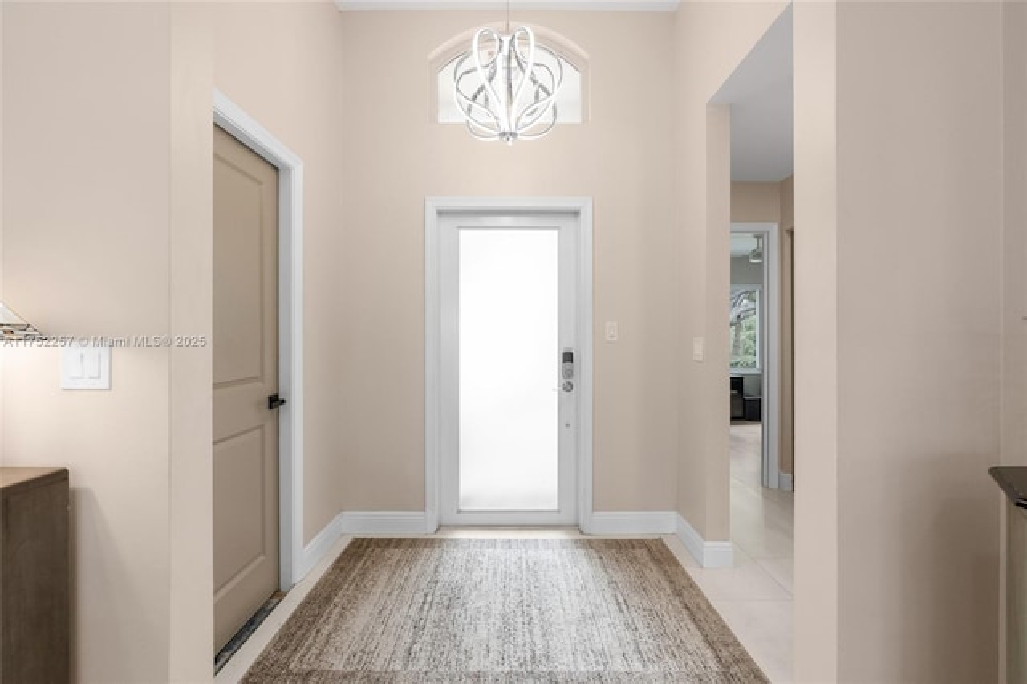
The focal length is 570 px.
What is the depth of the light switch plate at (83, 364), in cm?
135.3
